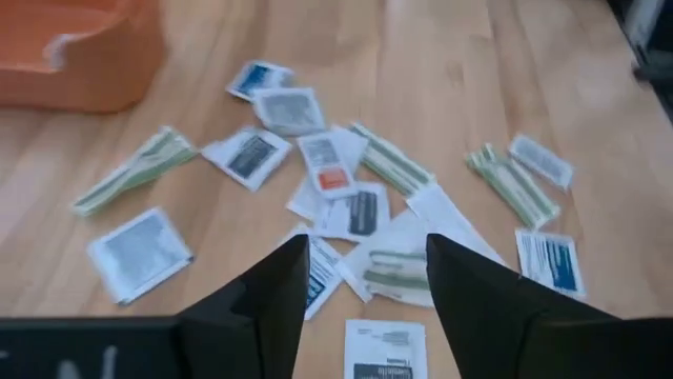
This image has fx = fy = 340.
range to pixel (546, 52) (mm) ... 406
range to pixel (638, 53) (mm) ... 437
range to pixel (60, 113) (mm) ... 265
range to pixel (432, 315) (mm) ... 229
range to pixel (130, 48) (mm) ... 240
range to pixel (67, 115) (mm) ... 265
